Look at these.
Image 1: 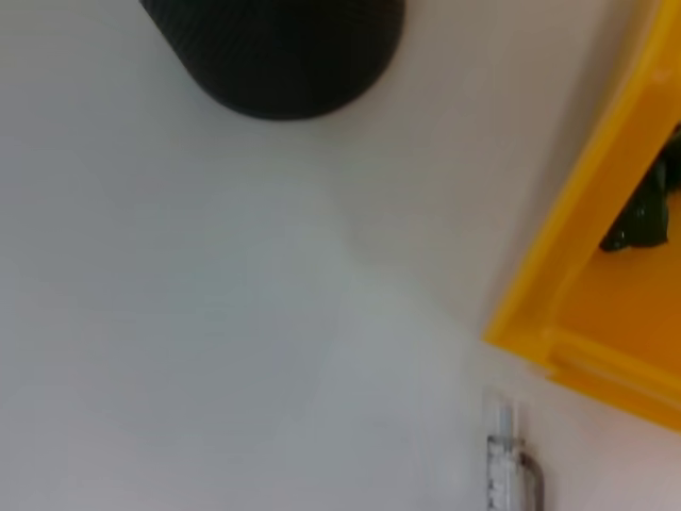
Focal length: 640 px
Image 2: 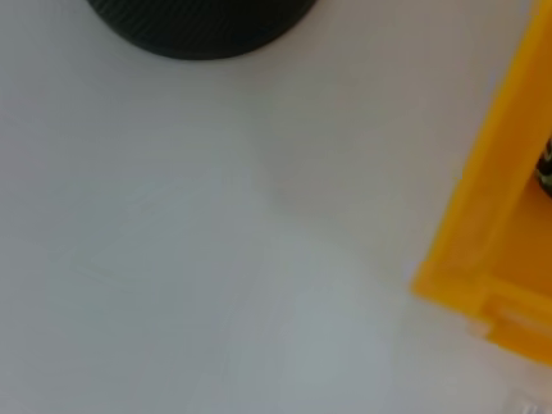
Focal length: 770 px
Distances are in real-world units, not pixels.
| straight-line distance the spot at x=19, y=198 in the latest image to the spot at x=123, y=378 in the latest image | 60 millimeters |
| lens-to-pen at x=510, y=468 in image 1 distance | 192 millimeters |
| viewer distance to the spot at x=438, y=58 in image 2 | 224 millimeters |
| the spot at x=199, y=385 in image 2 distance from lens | 210 millimeters |
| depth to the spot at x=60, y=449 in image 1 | 204 millimeters |
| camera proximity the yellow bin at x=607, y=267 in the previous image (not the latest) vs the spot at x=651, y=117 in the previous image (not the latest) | the spot at x=651, y=117 in the previous image (not the latest) |
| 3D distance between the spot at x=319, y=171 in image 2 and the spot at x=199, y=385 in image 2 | 68 millimeters |
